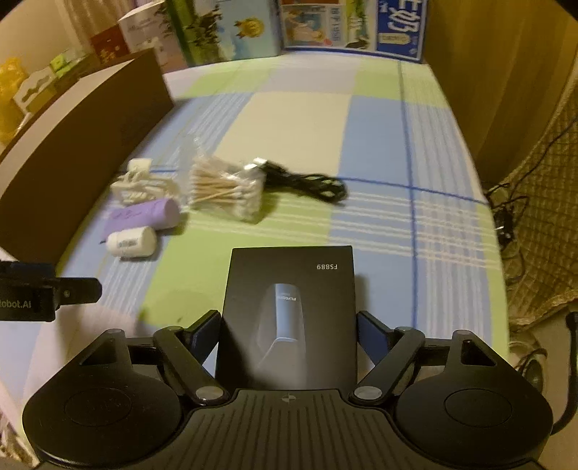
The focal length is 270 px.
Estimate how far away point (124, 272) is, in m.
0.230
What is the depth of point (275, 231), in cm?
23.4
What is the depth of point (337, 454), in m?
0.039
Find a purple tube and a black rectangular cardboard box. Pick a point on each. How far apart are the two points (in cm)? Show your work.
Purple tube: at (159, 214), depth: about 22.5 cm
Black rectangular cardboard box: at (288, 333), depth: about 12.1 cm
Difference across the image: about 13.7 cm
Depth difference = 22.5 - 12.1 = 10.4 cm
Total distance = sqrt(difference across the image^2 + depth difference^2) = sqrt(13.7^2 + 10.4^2) = 17.2 cm
